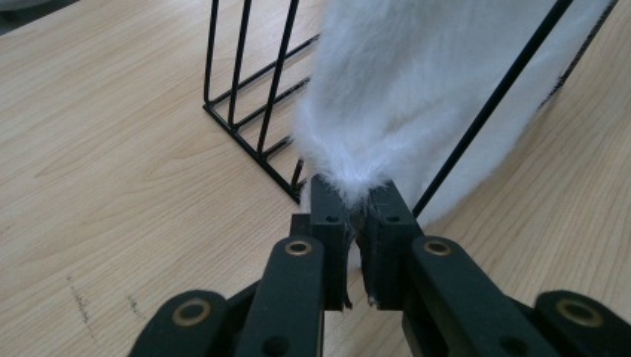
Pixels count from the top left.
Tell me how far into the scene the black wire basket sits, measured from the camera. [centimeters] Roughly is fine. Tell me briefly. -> Its depth is about 18 centimetres.
